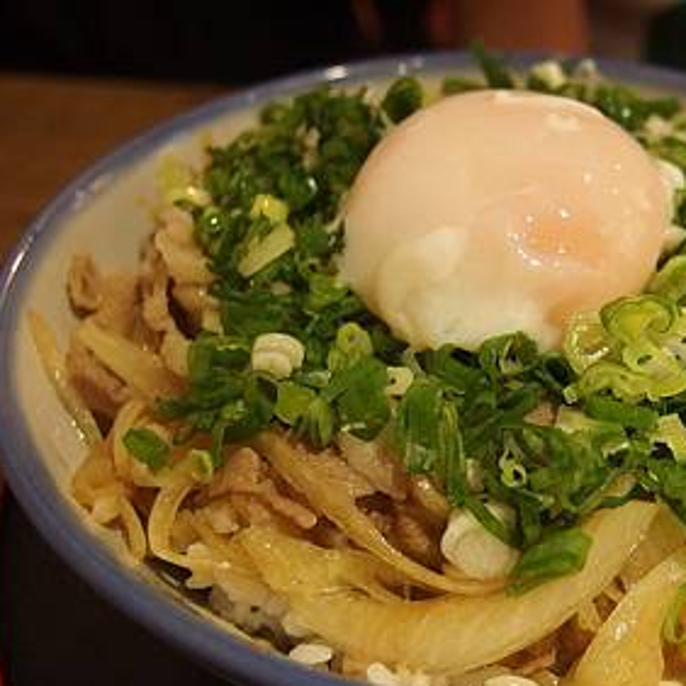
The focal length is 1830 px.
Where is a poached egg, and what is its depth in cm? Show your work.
Location: (502, 220)
Opposite edges: (344, 251), (665, 188)
Apparent span = √((665 − 344)² + (251 − 188)²) = 327 px
Actual span ≈ 5.2 cm
Depth = focal length × actual span / apparent span = 1830 × 5.2 / 327 = 29.1 cm
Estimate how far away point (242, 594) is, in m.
0.28
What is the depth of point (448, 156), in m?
0.29
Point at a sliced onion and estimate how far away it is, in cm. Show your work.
Location: (473, 619)
Opposite edges: (336, 648), (643, 536)
Apparent span = √((643 − 336)² + (648 − 536)²) = 327 px
Actual span ≈ 4.8 cm
Depth = focal length × actual span / apparent span = 1830 × 4.8 / 327 = 26.9 cm
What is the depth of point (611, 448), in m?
0.27
